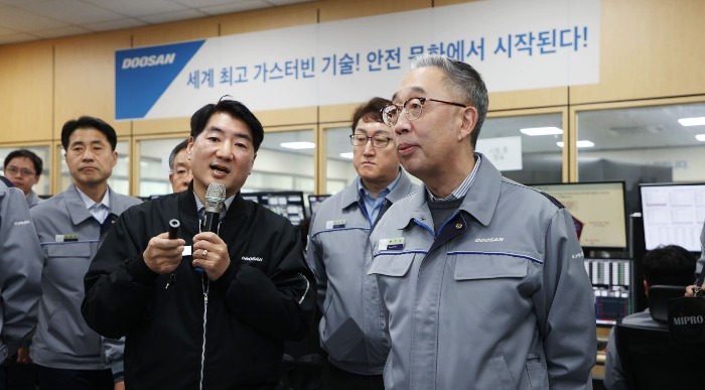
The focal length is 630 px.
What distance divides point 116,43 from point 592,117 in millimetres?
5180

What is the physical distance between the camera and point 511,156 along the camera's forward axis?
5.36 m

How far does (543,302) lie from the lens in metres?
1.38

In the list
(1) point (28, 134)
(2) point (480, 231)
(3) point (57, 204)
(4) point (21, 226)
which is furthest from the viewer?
(1) point (28, 134)

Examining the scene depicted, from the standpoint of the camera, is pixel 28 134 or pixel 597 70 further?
pixel 28 134

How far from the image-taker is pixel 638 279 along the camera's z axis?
3904 mm

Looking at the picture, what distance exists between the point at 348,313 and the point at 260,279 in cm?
84

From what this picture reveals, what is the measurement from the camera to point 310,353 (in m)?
3.18

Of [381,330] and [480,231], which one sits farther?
[381,330]

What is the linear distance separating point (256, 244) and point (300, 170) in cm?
474

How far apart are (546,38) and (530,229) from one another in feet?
13.7

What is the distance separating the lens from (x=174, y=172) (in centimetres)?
317

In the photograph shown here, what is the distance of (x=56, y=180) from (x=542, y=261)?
23.8 feet

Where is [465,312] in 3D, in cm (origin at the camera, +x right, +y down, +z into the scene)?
(25, 26, 137)

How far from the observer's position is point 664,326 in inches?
90.2

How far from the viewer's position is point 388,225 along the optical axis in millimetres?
1639

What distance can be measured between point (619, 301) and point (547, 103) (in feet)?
6.79

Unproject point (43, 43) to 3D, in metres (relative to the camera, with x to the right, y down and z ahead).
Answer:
(-3.72, -1.82, 7.59)

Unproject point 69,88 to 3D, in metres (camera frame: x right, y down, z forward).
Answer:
(-3.32, -1.25, 7.40)

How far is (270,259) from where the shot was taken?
169cm

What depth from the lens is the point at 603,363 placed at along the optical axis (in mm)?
3029

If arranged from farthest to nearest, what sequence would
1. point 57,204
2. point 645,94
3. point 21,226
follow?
point 645,94, point 57,204, point 21,226

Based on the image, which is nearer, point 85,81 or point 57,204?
point 57,204
